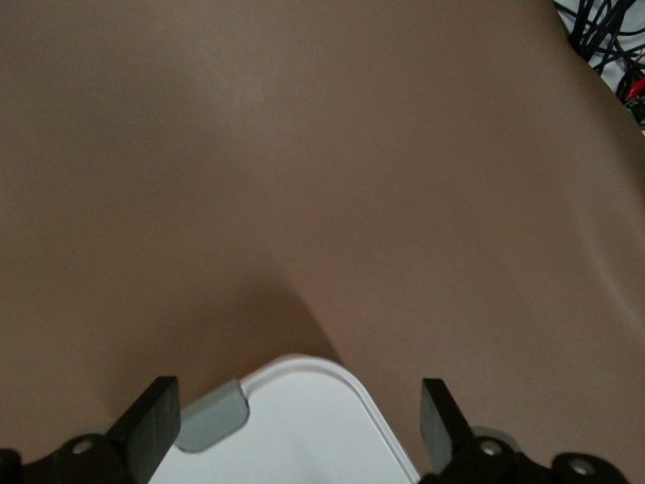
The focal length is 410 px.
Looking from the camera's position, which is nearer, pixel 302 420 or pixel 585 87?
pixel 302 420

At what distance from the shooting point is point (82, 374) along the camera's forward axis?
47.5 cm

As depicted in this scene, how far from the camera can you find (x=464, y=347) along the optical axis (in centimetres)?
48.8

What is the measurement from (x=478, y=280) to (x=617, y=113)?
266mm

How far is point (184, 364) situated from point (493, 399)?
1.218 ft

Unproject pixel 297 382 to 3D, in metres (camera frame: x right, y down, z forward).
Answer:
(-0.020, 0.113, 0.331)

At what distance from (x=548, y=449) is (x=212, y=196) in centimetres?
50.6

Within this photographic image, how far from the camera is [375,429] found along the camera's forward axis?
339mm

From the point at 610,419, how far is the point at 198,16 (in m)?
0.691

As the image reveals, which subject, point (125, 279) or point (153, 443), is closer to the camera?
point (153, 443)

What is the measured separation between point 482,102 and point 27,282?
573 millimetres

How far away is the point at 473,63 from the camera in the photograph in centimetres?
48.8

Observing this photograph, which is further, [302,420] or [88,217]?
[88,217]

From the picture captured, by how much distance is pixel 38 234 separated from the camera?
47.3 centimetres

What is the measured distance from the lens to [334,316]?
19.03 inches

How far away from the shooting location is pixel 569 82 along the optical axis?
1.612ft

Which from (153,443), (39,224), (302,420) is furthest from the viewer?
(39,224)

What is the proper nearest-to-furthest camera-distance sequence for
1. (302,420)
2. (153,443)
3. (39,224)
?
(153,443)
(302,420)
(39,224)

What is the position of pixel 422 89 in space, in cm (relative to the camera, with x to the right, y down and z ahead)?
(11.9, -18.0, 48.6)

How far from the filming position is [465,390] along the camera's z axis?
489 millimetres

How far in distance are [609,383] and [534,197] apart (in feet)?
0.808

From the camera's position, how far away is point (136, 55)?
0.476 metres

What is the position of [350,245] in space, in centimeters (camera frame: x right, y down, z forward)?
(3.3, 0.4, 48.4)
